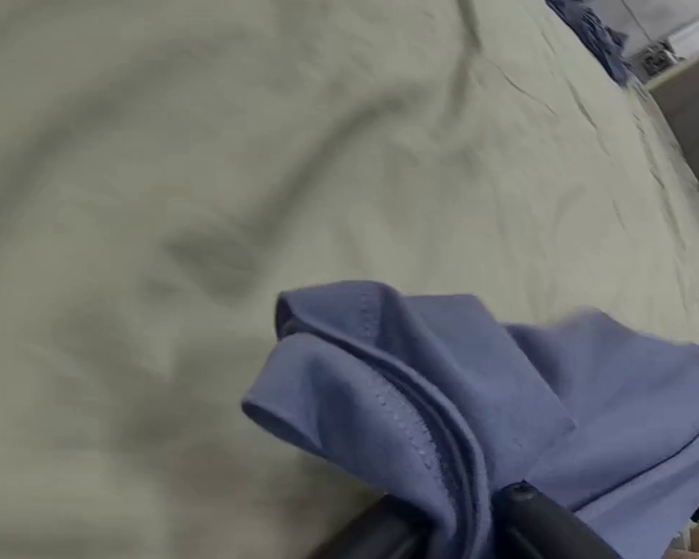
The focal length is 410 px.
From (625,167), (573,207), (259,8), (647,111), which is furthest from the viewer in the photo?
(647,111)

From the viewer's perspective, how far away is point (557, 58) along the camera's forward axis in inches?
16.80

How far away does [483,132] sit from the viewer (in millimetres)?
229

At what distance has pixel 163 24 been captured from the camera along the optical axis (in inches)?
5.30

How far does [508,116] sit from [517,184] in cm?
6.6

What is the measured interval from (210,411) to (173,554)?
0.130 ft

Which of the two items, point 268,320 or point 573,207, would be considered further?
point 573,207

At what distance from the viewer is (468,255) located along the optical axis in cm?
17.9

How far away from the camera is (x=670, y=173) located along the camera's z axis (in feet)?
2.130

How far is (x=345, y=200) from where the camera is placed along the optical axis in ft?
0.499

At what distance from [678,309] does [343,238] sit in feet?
1.401

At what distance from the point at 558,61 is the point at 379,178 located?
43.3 centimetres

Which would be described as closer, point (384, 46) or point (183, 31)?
point (183, 31)

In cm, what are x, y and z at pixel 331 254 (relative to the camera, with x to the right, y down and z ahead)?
(-0.6, -0.9, 14.1)

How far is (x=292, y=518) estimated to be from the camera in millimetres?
102

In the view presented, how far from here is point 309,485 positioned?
0.108 m

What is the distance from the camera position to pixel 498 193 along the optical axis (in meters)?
0.211

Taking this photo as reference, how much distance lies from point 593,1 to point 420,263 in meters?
3.928

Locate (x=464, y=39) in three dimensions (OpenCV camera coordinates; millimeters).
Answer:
(78, -189, 272)

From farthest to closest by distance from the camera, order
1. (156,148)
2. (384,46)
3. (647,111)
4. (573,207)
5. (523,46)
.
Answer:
(647,111) → (523,46) → (573,207) → (384,46) → (156,148)

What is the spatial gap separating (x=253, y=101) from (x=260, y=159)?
0.027 meters

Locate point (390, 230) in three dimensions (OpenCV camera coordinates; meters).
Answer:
(0.016, -0.019, 0.159)

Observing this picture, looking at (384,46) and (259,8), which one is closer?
(259,8)
